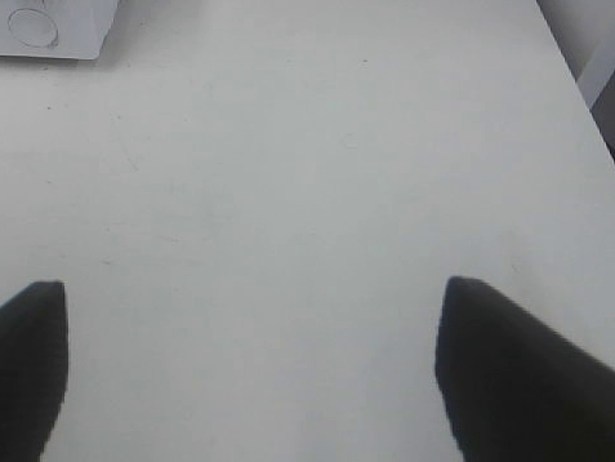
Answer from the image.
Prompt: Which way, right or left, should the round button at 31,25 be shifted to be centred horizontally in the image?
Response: right

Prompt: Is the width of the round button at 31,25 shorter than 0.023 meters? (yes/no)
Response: no

